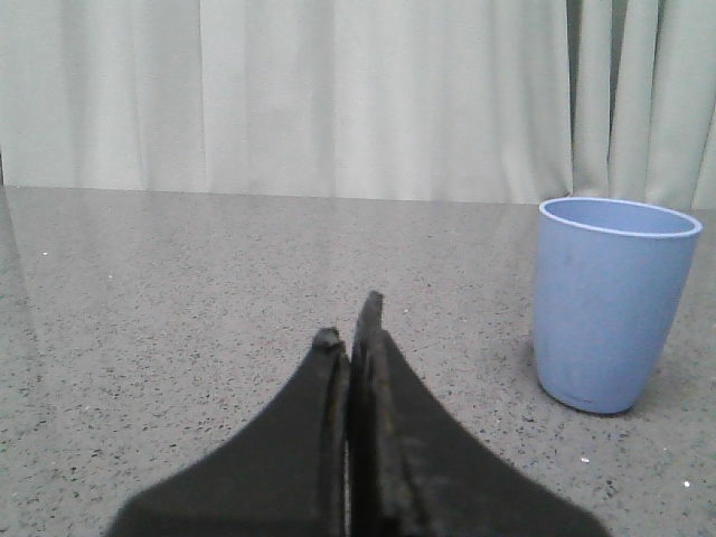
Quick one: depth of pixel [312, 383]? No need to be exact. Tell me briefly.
Around 0.09 metres.
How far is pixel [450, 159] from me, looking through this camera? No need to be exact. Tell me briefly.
0.77 metres.
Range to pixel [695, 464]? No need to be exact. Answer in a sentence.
It's 0.26 metres away.
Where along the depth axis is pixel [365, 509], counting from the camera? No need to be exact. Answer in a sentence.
Pixel [365, 509] sits about 0.08 metres away.
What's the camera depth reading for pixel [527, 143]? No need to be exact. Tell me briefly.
0.77 metres.
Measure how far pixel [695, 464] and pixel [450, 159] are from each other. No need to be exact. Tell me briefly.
Estimated: 0.56 metres.
